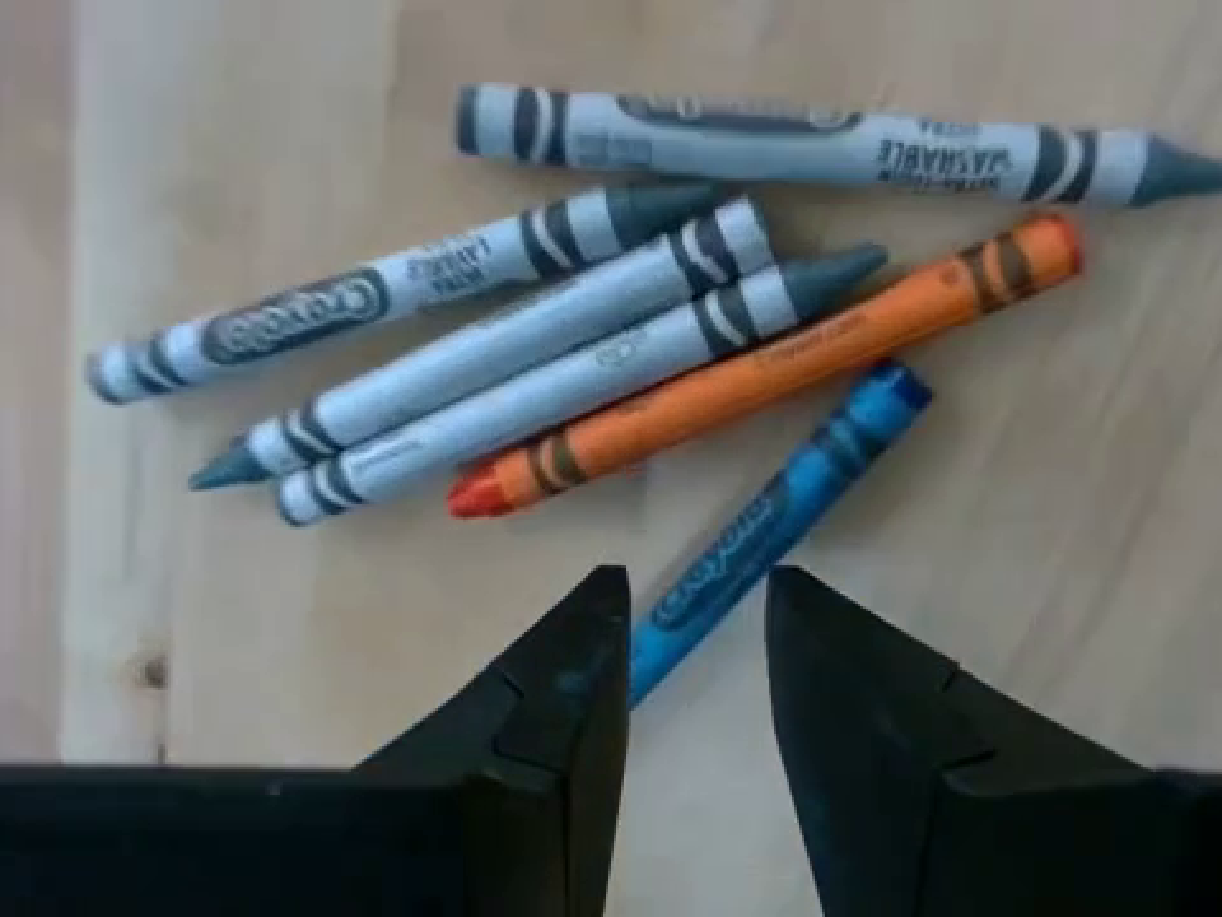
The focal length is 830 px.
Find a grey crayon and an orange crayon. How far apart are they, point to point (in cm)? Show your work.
Grey crayon: at (742, 141), depth ≈ 9.9 cm
Orange crayon: at (1014, 266), depth ≈ 9.7 cm
Gap across the image ≈ 3.6 cm
Depth gap = 9.9 - 9.7 = 0.2 cm
Total distance = √(gap across the image² + depth gap²) = √(3.6² + 0.2²) = 3.6 cm
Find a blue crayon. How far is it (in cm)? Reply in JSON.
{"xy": [889, 398], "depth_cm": 10.4}
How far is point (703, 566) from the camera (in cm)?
11.7
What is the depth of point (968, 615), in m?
0.12
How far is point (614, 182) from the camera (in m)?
0.10
